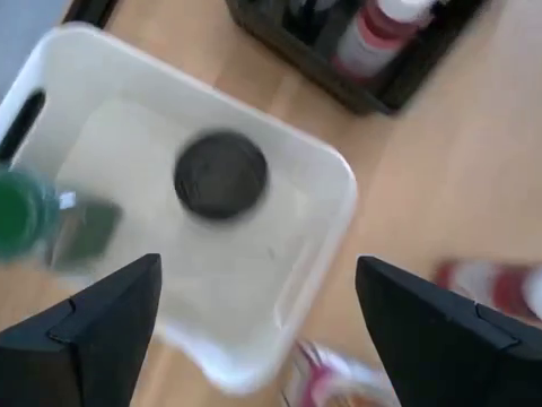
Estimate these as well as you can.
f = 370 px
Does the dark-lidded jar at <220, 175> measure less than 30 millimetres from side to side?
Nope

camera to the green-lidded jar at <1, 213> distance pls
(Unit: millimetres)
161

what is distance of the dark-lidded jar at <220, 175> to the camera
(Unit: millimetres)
165

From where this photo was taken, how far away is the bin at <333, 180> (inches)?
8

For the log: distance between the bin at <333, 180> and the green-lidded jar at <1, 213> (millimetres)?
171

